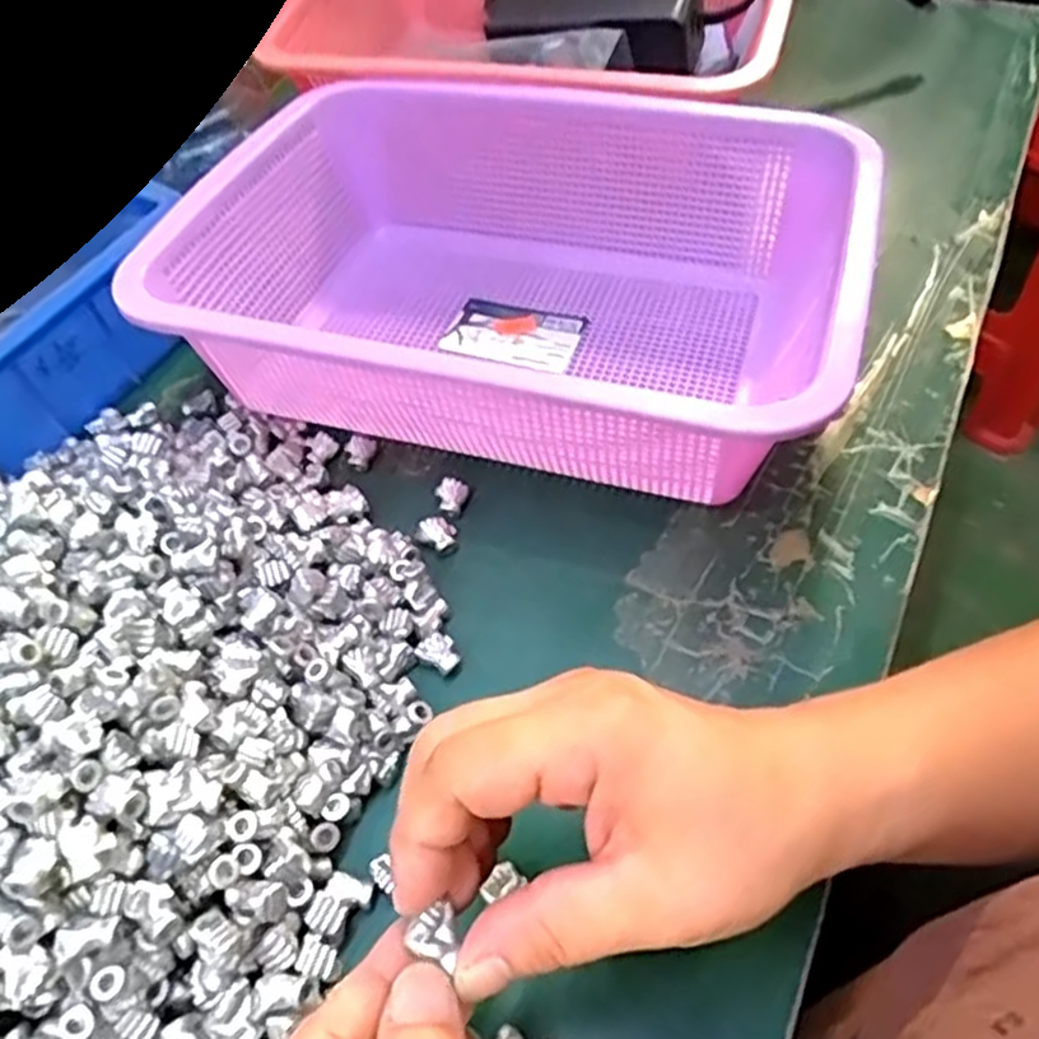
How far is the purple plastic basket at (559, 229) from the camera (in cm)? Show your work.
Edge pixels: (122, 262), (856, 384)
Real span: about 35.4 cm
Span in the image = sqrt((856 - 122)^2 + (384 - 262)^2) = 744 px
Focal length: about 850 px
Depth = focal length * real span / span in the image = 850 * 35.4 / 744 = 40.4 cm
